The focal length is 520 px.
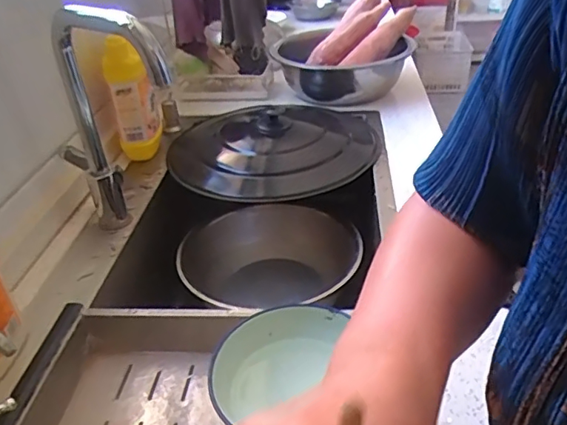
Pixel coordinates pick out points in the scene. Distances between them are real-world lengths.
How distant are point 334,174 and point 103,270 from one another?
0.385 m

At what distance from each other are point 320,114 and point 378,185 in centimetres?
31.7

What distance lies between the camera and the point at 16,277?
2.109 ft

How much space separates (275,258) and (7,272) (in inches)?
17.90

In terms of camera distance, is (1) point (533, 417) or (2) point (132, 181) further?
(2) point (132, 181)

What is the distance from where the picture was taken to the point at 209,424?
1.713ft

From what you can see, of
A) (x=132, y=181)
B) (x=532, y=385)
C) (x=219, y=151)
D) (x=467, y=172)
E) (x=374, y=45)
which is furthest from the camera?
(x=374, y=45)

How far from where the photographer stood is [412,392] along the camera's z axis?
227 millimetres

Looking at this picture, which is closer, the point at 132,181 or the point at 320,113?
the point at 132,181

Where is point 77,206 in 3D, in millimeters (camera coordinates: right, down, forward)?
(-319, -9, 805)

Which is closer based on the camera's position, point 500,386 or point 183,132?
point 500,386

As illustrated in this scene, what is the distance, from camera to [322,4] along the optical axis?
1.951 metres

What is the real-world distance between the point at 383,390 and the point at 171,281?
674 millimetres

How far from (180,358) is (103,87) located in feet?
1.810

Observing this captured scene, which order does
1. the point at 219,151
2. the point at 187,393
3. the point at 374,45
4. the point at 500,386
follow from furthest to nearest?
the point at 374,45, the point at 219,151, the point at 187,393, the point at 500,386

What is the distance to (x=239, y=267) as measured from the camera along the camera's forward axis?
3.067 feet

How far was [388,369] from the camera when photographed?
22.9 cm

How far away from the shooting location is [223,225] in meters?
0.947

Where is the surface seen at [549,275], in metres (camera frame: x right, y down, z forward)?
(0.121, 0.029, 0.237)

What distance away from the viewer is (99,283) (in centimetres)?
65.8

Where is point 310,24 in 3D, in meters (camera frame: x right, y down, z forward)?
(0.099, -0.690, 1.903)

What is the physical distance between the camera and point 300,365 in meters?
0.552

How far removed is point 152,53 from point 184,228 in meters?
0.378
